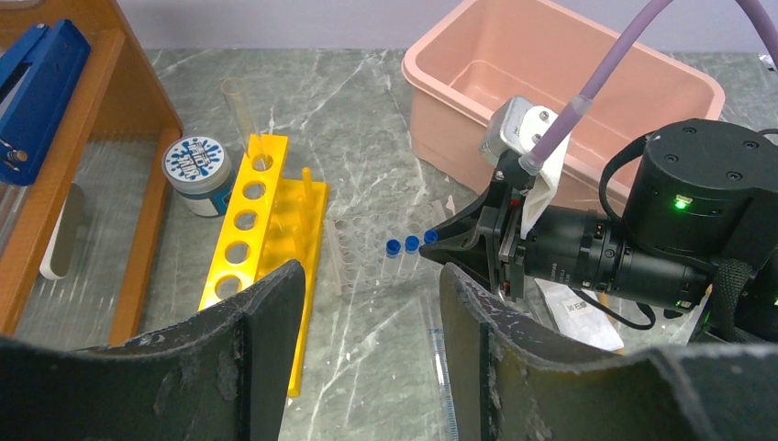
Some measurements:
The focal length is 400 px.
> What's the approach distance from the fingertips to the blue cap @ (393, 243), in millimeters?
around 133 mm
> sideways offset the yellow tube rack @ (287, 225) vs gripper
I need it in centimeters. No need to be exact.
left: 11 cm
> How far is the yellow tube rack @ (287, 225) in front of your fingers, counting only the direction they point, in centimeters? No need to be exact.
around 19 cm
